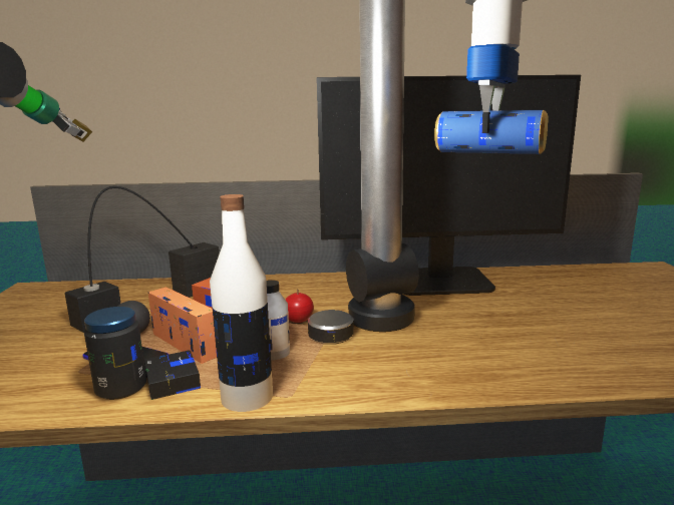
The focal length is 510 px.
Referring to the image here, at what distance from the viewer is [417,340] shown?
36.51 inches

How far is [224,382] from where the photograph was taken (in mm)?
720

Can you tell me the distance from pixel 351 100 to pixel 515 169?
1.320 feet

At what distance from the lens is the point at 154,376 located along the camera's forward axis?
770mm

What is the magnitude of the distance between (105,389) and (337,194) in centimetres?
61.8

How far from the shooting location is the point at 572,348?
2.900 feet

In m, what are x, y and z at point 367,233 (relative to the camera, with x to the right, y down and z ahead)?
(0.058, -0.035, 0.947)

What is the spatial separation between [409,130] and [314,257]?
1.634ft

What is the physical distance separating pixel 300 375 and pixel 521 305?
1.727 ft

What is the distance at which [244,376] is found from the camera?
70.8cm

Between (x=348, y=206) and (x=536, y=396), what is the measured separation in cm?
58.6

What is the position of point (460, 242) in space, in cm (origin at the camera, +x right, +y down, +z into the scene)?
(36.0, -2.8, 146.9)

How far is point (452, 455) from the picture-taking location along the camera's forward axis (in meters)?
1.68

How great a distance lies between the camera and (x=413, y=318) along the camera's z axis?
3.277 feet

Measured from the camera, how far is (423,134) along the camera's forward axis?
1.12 m

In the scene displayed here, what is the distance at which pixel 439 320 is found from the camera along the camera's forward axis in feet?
3.31

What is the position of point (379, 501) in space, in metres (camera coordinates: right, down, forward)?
(0.128, 0.743, 1.517)
